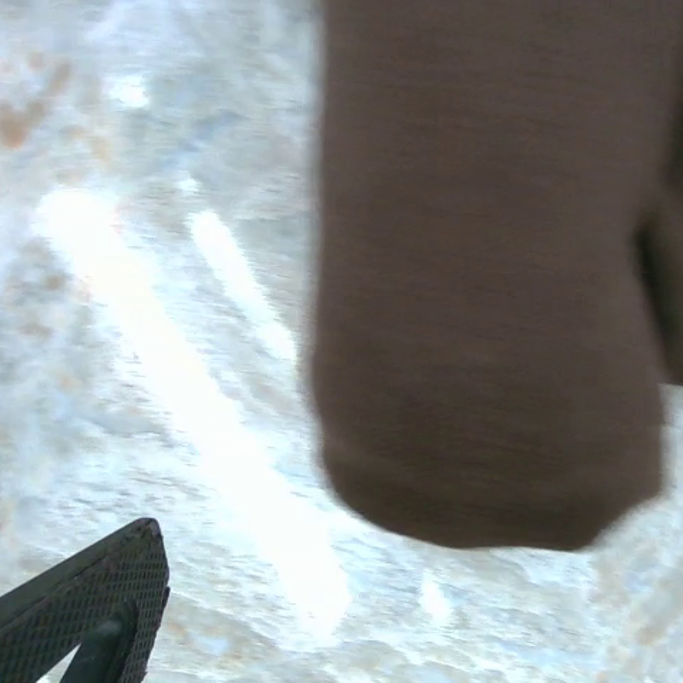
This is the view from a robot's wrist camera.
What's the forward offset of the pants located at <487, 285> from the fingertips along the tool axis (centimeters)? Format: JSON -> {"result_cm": 2.1}
